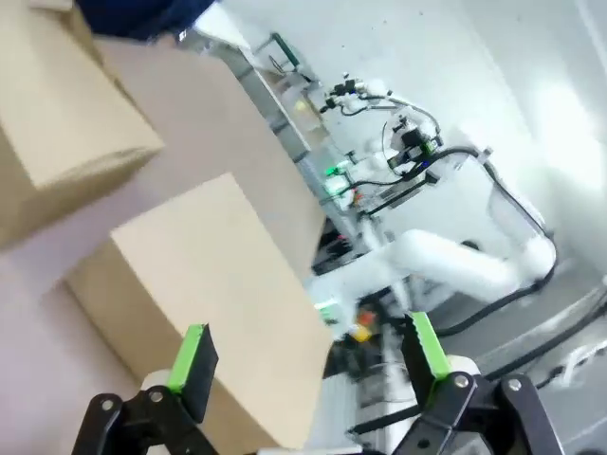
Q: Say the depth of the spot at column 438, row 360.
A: Roughly 10.3 centimeters.
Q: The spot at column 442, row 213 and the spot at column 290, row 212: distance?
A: About 294.4 centimeters, straight-line.
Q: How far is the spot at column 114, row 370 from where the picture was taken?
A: Its depth is about 24.4 centimeters.
